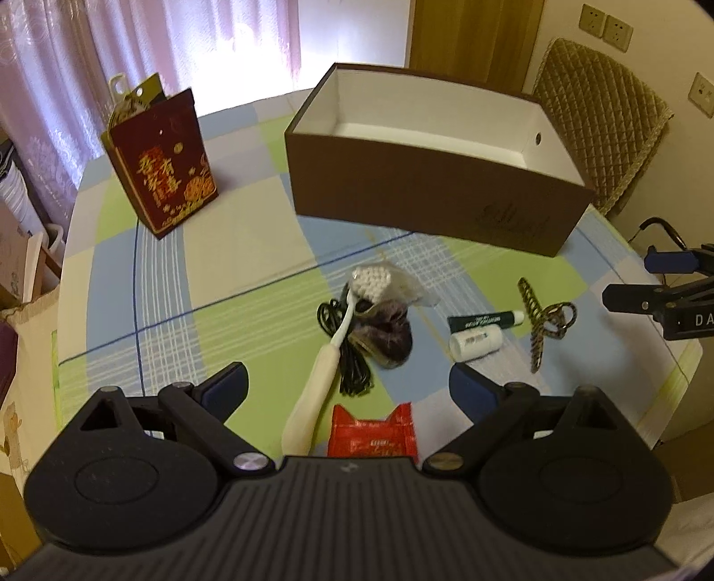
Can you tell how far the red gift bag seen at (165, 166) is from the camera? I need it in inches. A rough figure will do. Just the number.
13
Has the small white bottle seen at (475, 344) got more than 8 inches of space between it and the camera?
Yes
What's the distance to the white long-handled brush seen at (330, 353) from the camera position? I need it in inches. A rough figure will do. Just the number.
11
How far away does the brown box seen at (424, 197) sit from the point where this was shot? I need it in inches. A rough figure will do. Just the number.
13
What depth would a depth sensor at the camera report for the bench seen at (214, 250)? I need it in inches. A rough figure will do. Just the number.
15
